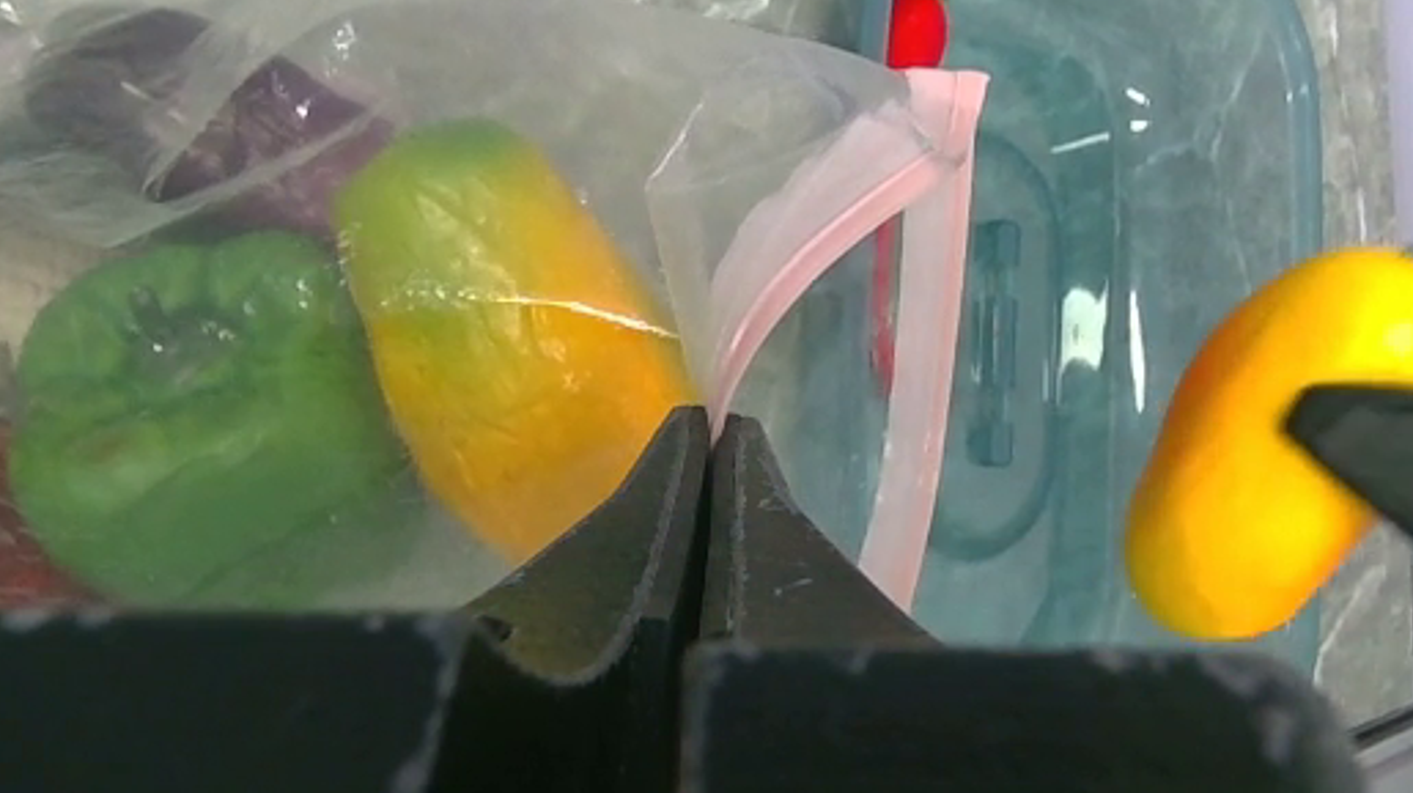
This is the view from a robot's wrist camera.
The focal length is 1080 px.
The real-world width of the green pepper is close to 3.4in.
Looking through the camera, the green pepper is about 9.6in away.
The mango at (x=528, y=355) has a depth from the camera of 9.0in.
